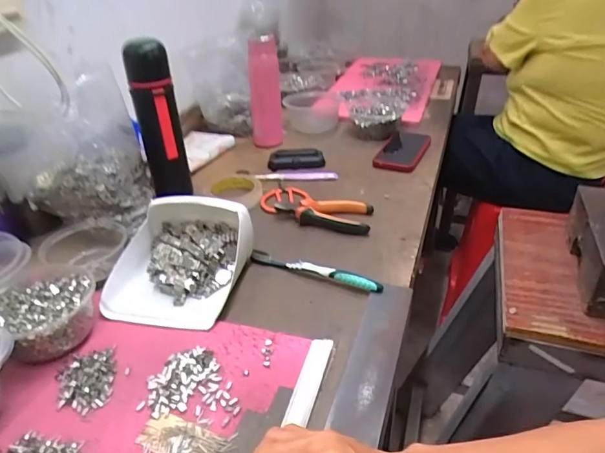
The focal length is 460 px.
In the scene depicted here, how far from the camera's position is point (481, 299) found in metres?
0.883

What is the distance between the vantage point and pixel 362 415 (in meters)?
0.423

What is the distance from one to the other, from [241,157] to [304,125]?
0.524 feet

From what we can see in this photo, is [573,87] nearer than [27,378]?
No

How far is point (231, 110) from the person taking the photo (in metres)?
1.018

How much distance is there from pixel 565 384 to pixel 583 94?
0.805 metres

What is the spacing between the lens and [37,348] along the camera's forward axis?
458 millimetres

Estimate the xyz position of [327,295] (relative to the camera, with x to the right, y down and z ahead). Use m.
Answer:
(0.031, 0.087, 0.569)

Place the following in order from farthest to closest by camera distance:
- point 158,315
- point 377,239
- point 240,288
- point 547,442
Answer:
point 377,239 → point 240,288 → point 158,315 → point 547,442

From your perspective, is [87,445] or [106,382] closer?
[87,445]

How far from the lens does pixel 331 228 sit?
0.684 meters

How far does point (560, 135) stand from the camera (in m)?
1.117

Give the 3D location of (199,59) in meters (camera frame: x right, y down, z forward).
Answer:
(-0.219, -0.355, 0.971)

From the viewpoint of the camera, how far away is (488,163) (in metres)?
1.275

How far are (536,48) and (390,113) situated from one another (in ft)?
1.412

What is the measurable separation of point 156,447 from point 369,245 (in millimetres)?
396

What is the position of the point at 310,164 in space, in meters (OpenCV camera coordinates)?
(0.016, -0.121, 0.892)

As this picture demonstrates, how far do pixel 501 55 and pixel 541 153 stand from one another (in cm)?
27.6

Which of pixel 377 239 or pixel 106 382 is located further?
pixel 377 239

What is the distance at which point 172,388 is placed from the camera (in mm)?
445

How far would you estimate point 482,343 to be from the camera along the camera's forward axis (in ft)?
3.179

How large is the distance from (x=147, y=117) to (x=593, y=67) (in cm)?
99.7

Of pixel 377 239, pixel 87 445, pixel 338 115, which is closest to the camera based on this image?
pixel 87 445
